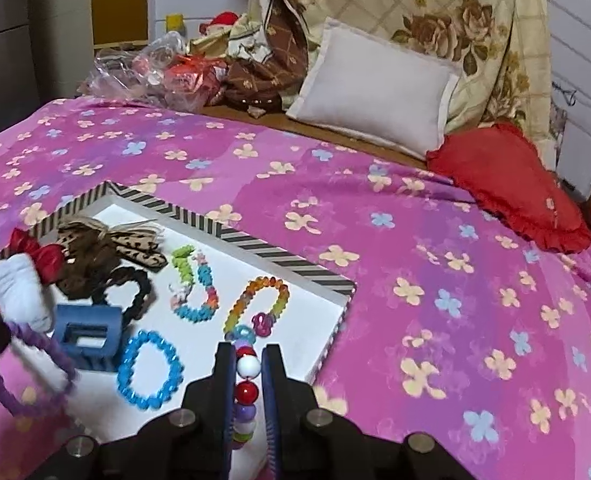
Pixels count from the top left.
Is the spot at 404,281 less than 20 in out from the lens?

yes

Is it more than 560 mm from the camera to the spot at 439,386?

no

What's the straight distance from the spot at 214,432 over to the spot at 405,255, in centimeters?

37.0 cm

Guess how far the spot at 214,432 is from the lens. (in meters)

0.068 m

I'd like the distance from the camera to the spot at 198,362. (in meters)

0.244 m

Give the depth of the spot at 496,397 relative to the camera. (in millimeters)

255 mm

